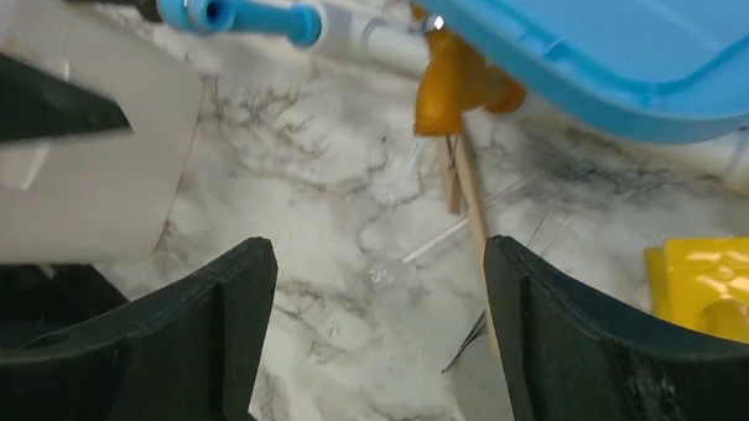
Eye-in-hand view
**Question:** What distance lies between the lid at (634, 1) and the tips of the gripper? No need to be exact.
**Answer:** about 0.13 meters

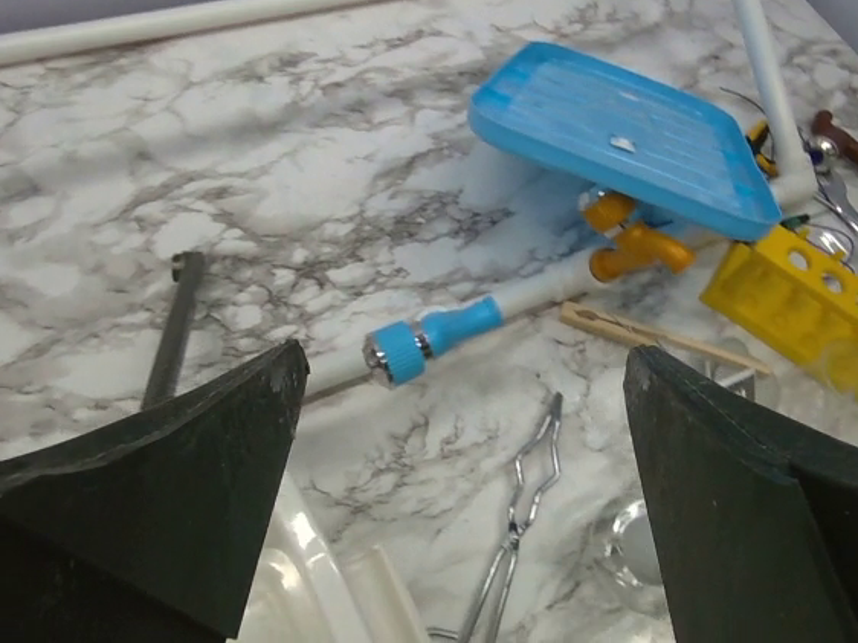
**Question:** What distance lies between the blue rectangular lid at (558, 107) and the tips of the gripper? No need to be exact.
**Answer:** about 0.40 meters

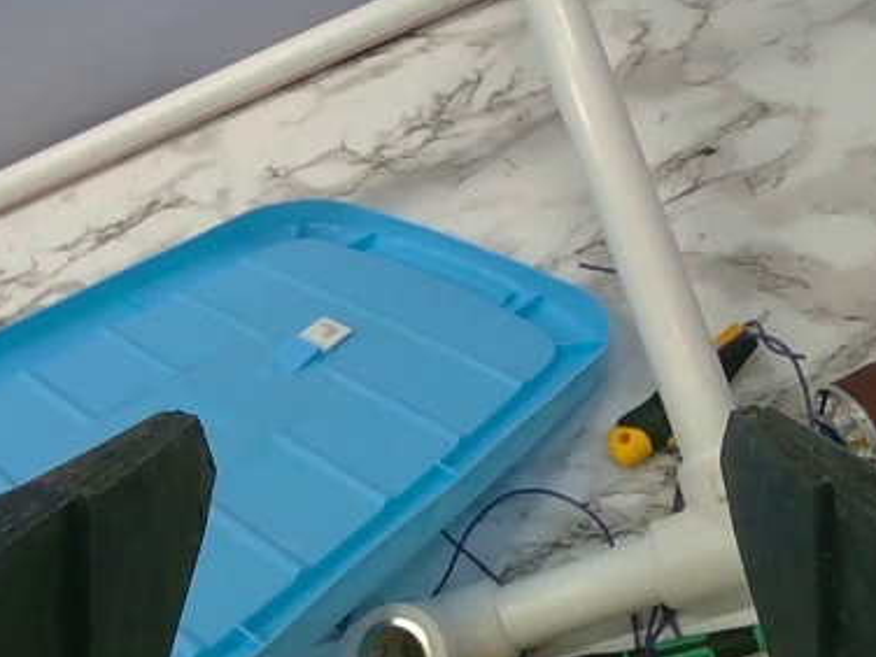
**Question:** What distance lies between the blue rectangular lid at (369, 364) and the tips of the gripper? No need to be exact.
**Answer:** about 0.26 meters

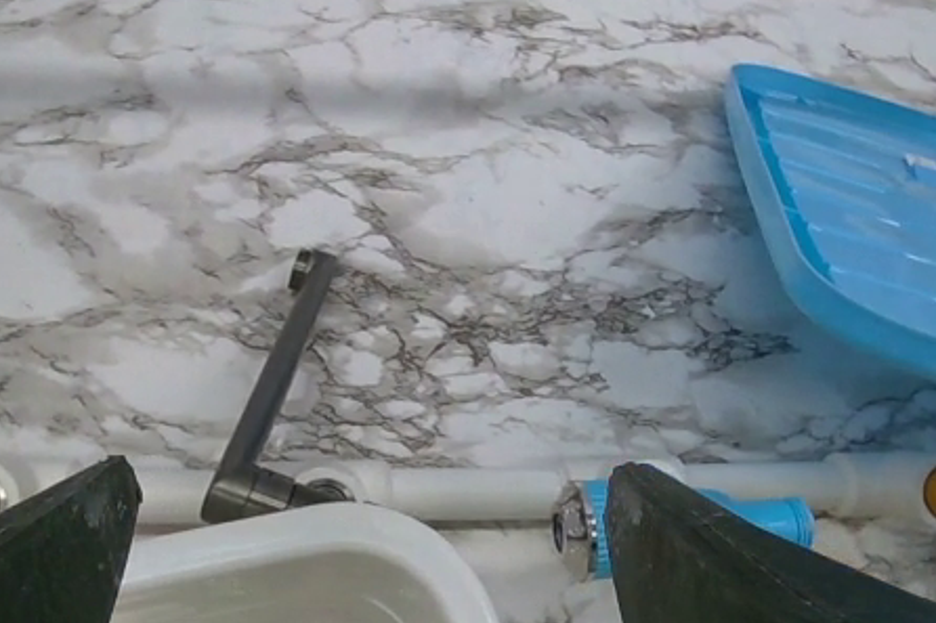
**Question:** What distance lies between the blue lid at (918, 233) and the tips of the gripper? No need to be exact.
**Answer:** about 0.37 meters

